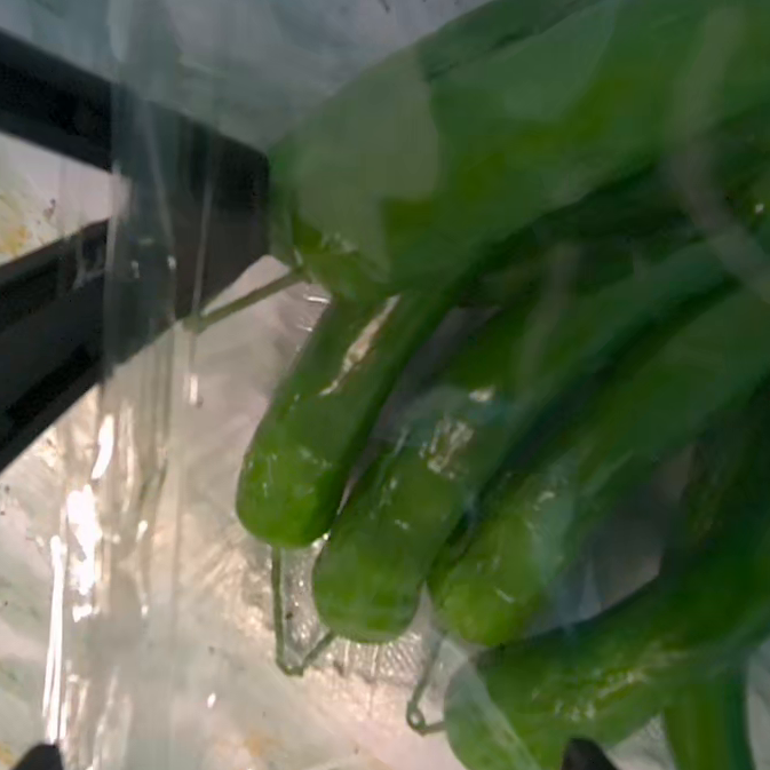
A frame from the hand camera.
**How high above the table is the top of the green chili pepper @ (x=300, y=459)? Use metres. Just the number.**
0.028

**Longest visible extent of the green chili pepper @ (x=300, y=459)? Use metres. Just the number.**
0.044

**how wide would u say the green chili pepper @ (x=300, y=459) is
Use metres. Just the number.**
0.016

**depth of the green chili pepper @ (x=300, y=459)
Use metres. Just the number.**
0.124

